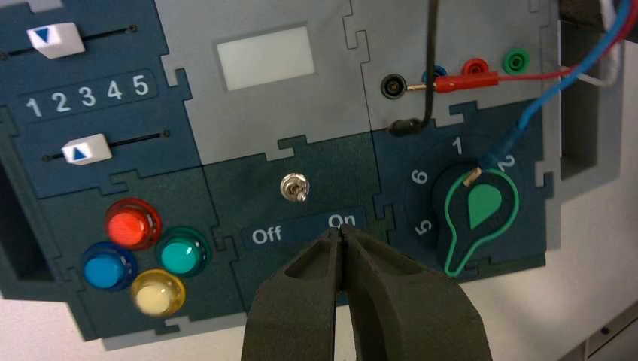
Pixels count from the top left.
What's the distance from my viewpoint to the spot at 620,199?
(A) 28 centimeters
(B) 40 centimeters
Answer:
(A) 28 centimeters
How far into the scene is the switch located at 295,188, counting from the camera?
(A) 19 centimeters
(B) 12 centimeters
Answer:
(A) 19 centimeters
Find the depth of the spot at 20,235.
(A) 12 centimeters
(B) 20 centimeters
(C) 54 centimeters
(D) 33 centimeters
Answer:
(B) 20 centimeters
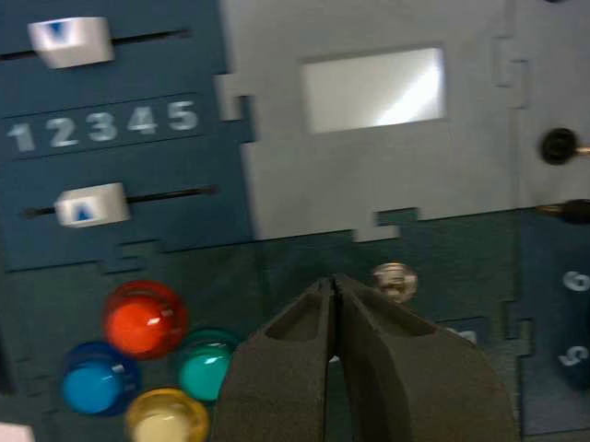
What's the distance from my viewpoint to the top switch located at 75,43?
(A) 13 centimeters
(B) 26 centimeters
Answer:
(A) 13 centimeters
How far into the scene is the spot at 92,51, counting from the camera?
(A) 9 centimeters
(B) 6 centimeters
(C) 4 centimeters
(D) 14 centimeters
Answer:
(D) 14 centimeters
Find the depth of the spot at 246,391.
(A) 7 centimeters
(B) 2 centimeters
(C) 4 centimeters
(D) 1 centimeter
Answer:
(A) 7 centimeters
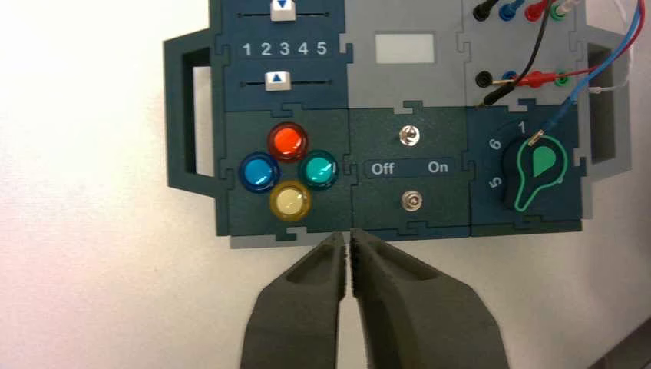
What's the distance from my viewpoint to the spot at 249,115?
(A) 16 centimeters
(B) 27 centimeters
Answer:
(B) 27 centimeters
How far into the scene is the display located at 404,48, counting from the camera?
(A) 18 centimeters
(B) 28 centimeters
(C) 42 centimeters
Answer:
(B) 28 centimeters
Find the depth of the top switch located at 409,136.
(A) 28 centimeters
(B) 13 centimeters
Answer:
(A) 28 centimeters
